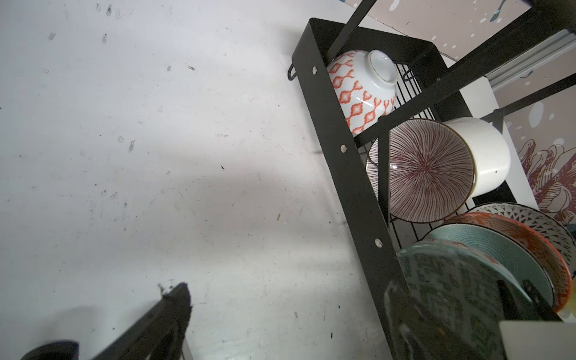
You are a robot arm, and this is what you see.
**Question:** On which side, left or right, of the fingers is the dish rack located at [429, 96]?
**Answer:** right

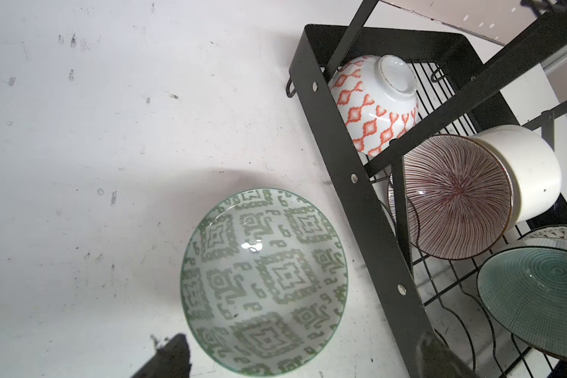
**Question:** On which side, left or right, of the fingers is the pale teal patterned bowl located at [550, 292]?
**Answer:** right

